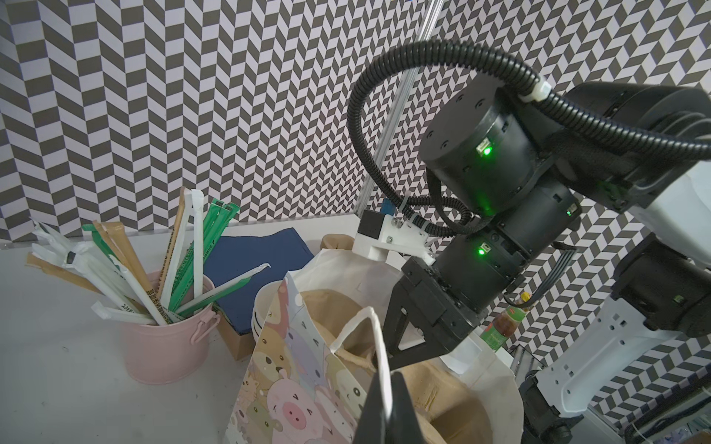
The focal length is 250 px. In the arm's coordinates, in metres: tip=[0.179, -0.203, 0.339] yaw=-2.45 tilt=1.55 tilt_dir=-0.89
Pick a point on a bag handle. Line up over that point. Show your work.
Bag handle: pixel (383, 373)
Going straight down, the gripper lands at: (376, 379)
Error right in the picture ≈ -0.002 m
Error up in the picture ≈ -0.006 m (as if seen from straight overhead; perspective puts the point's pixel above the landing spot)
Picture right, in the arm's axes = (cos(yaw), sin(yaw)) = (cos(-2.45), sin(-2.45)) = (-0.770, -0.638)
Picture up, in the arm's axes = (-sin(yaw), cos(yaw)) = (0.638, -0.770)
Move = error right * picture right + error up * picture up = -0.002 * (-0.770, -0.638) + (-0.006) * (0.638, -0.770) = (-0.002, 0.006) m
New position = tip + move = (0.179, -0.203) + (-0.002, 0.006) = (0.177, -0.197) m
Distance to move = sqrt((-0.002)^2 + 0.006^2) = 0.006 m
Lined up already (within 0.02 m)? 0.006 < 0.02, so yes
